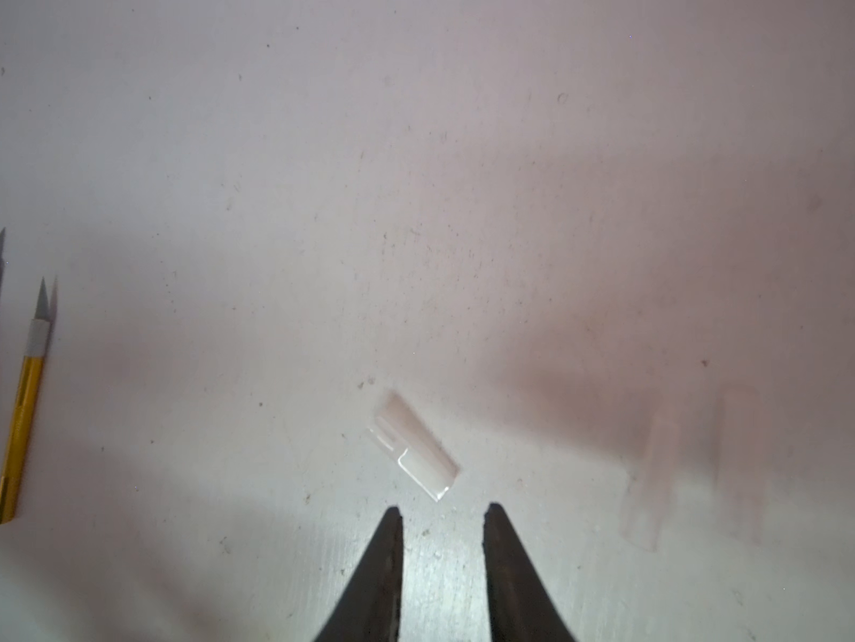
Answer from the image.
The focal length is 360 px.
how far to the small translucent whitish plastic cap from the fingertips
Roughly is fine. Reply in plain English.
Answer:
Around 61mm to the small translucent whitish plastic cap.
